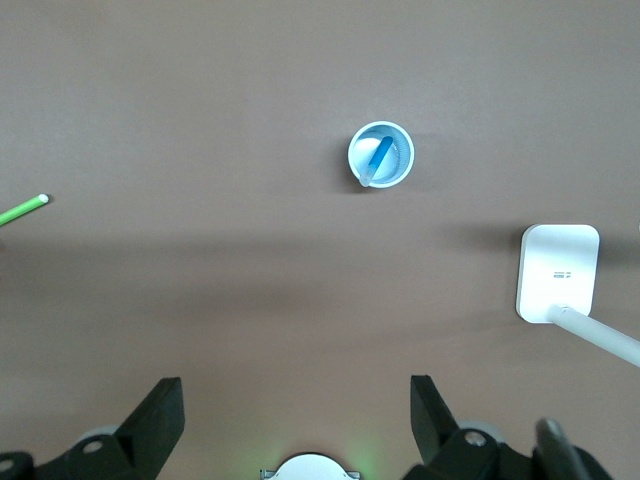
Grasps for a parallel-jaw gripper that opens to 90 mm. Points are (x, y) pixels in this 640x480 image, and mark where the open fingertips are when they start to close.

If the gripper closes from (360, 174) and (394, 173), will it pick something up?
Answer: No

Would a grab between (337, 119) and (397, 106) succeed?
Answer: No

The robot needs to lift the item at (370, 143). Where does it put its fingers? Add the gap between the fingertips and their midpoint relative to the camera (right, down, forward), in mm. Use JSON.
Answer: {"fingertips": [[346, 173], [408, 175]], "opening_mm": 90, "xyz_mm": [81, -98, 564]}

